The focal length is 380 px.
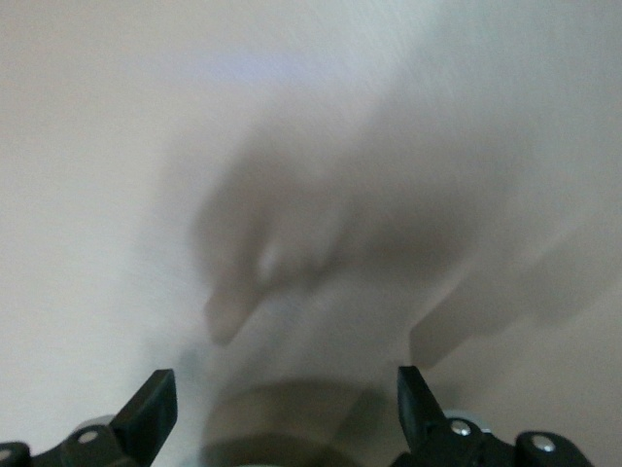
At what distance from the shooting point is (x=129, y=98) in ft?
0.44

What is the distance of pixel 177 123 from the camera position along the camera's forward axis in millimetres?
135

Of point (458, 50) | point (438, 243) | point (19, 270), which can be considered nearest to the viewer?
point (458, 50)

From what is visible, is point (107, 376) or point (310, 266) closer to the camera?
point (310, 266)

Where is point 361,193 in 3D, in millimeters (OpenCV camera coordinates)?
(17, -15, 135)

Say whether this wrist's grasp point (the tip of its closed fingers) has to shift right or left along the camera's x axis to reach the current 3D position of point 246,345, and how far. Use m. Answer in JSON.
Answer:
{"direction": "left", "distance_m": 0.019}

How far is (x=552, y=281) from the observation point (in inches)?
5.35

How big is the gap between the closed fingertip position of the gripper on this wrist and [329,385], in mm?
19

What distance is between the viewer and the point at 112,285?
0.16 m

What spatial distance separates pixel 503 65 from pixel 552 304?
87 millimetres

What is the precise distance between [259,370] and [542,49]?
0.522 ft

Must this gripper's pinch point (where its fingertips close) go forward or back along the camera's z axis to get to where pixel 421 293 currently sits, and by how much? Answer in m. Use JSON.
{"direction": "back", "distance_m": 0.019}

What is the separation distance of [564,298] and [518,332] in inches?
0.81

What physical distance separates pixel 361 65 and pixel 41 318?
18.0 centimetres

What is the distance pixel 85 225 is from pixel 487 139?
15.8 centimetres

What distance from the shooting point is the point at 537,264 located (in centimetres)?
13.4

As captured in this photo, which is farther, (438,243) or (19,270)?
(19,270)

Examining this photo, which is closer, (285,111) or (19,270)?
(285,111)

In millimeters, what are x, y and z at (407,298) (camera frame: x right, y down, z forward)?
(37, 25, 146)

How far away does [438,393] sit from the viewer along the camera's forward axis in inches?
6.26

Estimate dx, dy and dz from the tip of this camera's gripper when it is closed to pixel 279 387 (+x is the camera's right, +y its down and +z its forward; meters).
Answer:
(-0.005, 0.009, 0.006)

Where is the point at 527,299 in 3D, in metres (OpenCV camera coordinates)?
(0.080, 0.024, 0.140)

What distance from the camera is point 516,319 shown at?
14.3cm

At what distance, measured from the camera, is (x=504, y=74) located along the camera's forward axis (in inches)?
4.57

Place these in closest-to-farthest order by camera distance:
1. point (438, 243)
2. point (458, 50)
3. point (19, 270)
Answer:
point (458, 50), point (438, 243), point (19, 270)

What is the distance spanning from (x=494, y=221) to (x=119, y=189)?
142mm

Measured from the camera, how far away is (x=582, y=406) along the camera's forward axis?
0.495ft
